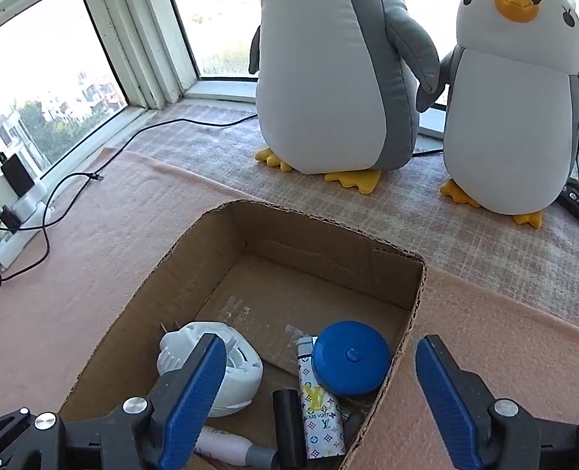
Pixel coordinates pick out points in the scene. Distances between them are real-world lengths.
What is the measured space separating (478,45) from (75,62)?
646mm

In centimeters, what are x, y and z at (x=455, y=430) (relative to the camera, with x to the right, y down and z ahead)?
(4.1, 4.9, 6.7)

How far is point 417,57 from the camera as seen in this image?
0.774ft

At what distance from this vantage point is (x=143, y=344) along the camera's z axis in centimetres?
22.4

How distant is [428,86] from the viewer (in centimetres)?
23.7

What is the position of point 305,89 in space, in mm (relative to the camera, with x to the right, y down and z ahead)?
(12, -132, 285)

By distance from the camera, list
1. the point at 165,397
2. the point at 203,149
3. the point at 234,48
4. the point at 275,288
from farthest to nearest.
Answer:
the point at 234,48, the point at 203,149, the point at 275,288, the point at 165,397

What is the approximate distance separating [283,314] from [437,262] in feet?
0.43

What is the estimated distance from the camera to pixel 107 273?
333 mm

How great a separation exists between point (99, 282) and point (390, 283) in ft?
0.98

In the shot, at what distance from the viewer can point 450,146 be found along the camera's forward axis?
262 mm

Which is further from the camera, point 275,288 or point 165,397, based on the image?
point 275,288

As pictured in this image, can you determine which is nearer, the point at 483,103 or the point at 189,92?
the point at 483,103

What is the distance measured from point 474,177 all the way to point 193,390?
0.27m

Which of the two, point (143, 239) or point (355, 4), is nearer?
point (355, 4)

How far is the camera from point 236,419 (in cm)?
20.2

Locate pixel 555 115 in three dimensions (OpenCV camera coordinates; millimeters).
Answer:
(190, -92, 176)

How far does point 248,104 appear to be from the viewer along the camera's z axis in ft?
1.68

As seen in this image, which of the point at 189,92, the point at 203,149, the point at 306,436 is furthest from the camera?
the point at 189,92

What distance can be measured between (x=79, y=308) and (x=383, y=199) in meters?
0.34

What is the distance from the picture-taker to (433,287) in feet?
0.78

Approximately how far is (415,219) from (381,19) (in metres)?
0.18

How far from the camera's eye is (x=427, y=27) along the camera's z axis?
0.27 metres
